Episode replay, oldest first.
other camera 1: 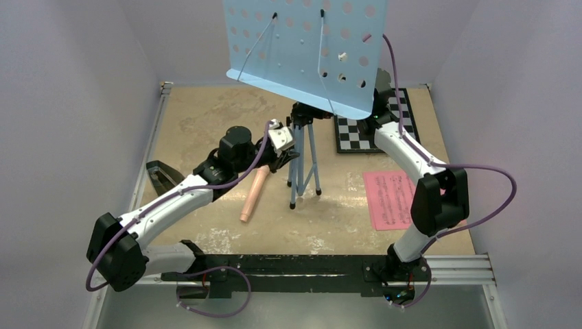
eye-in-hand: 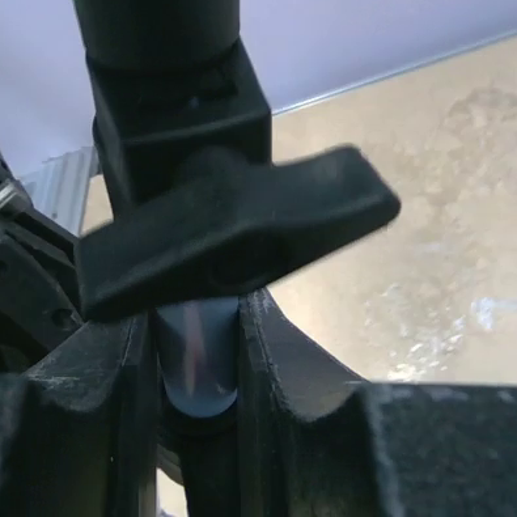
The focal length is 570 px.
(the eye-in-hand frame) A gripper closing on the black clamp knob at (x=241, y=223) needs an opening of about 0.8 inches.
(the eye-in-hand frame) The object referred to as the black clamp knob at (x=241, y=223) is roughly 1.7 inches long.
